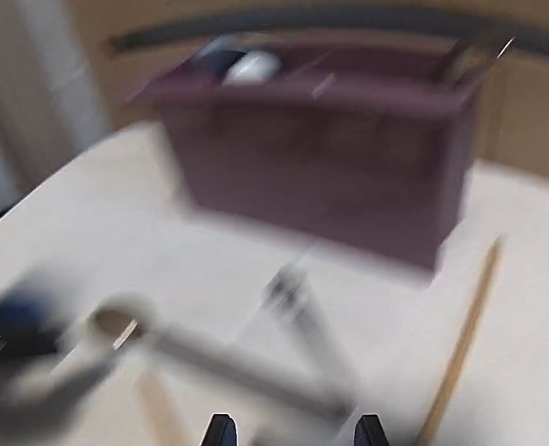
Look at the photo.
1. The spot at pixel (337, 155) vs the spot at pixel (313, 222): is the first one farther from the camera? Write 1 for yes and 0 for no.
0
2. How far is the spot at pixel (225, 144) from where the picture was taken? Report lengths in centimetres. Roughly is fine. Use a full sentence.
From where the picture was taken, the spot at pixel (225, 144) is about 22 centimeters away.
3. What distance separates the spot at pixel (254, 261) from the camera? Report lengths in centimetres. Roughly is fine. Use a full sentence.
The spot at pixel (254, 261) has a depth from the camera of 22 centimeters.
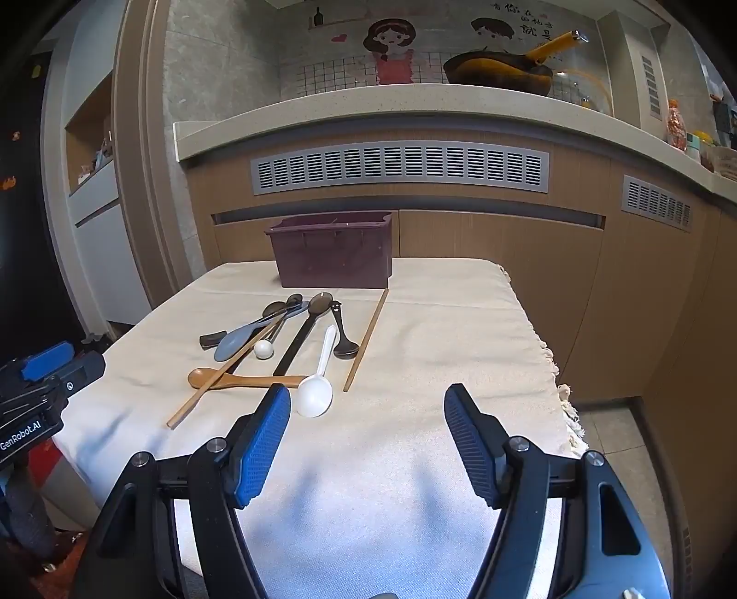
4. The spot at pixel (427, 500) vs the spot at pixel (342, 469): is the first one farther from the camera? Write 1 for yes and 0 for no.
0
5. How far is the spot at pixel (193, 255) from where the picture was taken? Report lengths in centimetres. Roughly is fine. Use a full sentence.
From where the picture was taken, the spot at pixel (193, 255) is about 60 centimeters away.
6. What distance separates the spot at pixel (555, 194) from the camera? Report lengths in centimetres. Roughly is fine. Use a full sentence.
The spot at pixel (555, 194) has a depth from the camera of 41 centimeters.
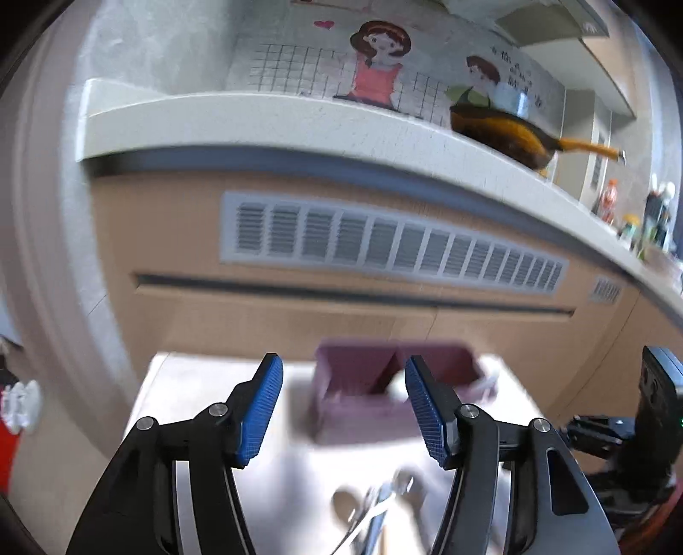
7. The spot at pixel (422, 144) vs the spot at pixel (394, 169): is the first one farther from the camera? Write 1 for yes and 0 for no.
0
8. How far is the spot at pixel (299, 480) from where the picture was taken? Report lengths in centimetres. Roughly is fine. Use a full sentence.
From where the picture was taken, the spot at pixel (299, 480) is about 21 centimeters away.
9. What distance separates the spot at pixel (491, 170) from the camera? Report lengths in centimetres. Roughly is fine. Use a full sentence.
The spot at pixel (491, 170) has a depth from the camera of 25 centimeters.
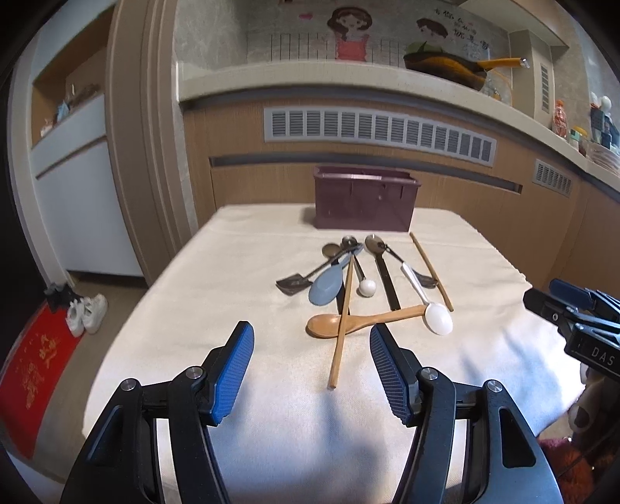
10. The spot at pixel (318, 297) vs the spot at pixel (257, 133): is the first one farther from the camera? Write 1 for yes and 0 for no.
0
11. How far is the spot at pixel (375, 304) from where the picture was taken? Report lengths in centimetres. Roughly is fine. Use a full sentence.
From where the picture was taken, the spot at pixel (375, 304) is about 27 centimeters away.
12. What distance separates the spot at pixel (290, 381) from the camera? Report lengths in centimetres. Roughly is fine. Use a full sentence.
The spot at pixel (290, 381) has a depth from the camera of 19 centimeters.
